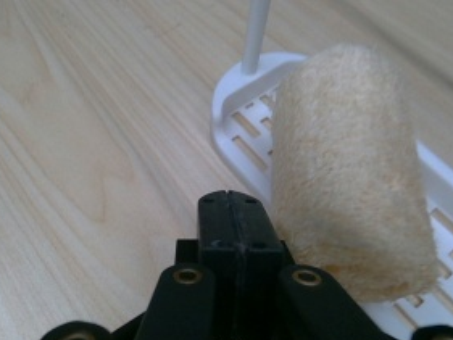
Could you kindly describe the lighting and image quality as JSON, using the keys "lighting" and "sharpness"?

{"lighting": "soft and fairly even", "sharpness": "slightly soft"}

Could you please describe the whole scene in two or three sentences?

A beige, rough-textured cylindrical object that looks like a loofah or a rolled towel rests on a white slotted holder with an upright post. The holder sits on a light wood-grain surface. A black gripper reaches in from the bottom of the photo.

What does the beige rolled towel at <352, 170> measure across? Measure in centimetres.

Approx. 4.6 centimeters

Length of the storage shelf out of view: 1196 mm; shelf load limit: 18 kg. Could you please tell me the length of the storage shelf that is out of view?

1196 mm

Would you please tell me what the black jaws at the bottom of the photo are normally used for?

They are normally used for grasping and holding objects.

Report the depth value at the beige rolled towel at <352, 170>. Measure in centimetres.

Approx. 10.7 centimeters

